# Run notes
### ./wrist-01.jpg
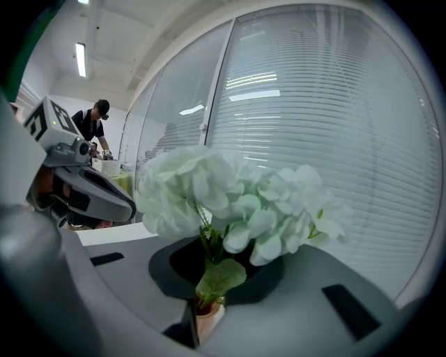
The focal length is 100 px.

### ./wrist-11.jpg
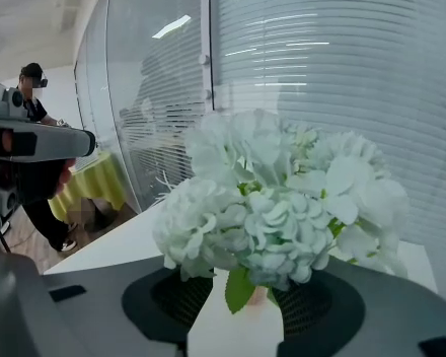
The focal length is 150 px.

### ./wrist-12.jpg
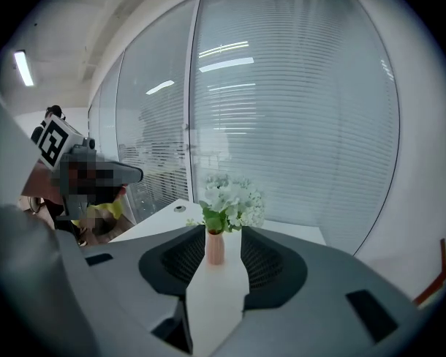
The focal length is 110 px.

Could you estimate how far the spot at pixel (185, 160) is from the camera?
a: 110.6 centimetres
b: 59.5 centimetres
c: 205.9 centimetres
b
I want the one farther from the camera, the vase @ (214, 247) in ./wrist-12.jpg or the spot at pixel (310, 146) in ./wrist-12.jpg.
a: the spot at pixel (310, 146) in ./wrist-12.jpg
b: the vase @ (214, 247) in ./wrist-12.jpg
a
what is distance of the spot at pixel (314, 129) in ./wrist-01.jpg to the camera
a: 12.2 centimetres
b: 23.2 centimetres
b
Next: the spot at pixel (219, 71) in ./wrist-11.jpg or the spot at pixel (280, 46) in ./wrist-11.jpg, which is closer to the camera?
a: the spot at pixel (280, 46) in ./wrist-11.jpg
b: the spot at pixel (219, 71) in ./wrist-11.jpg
a
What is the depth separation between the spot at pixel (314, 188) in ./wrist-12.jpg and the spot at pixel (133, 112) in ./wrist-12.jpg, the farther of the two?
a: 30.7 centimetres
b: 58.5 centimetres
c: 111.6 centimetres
a
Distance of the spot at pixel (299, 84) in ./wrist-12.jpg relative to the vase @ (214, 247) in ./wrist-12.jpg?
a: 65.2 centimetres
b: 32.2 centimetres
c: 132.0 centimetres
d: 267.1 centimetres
a
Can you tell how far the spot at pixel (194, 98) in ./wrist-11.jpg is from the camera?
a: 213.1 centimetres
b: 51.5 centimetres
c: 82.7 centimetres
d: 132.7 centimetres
b
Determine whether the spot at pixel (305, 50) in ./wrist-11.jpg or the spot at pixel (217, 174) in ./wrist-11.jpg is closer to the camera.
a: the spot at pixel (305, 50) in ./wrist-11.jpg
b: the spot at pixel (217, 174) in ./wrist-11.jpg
b
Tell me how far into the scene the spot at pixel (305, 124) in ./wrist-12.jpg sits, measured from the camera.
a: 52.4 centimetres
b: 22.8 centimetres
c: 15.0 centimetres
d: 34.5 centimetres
d
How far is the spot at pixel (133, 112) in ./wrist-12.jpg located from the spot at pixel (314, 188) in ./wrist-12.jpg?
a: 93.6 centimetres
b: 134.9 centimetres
b
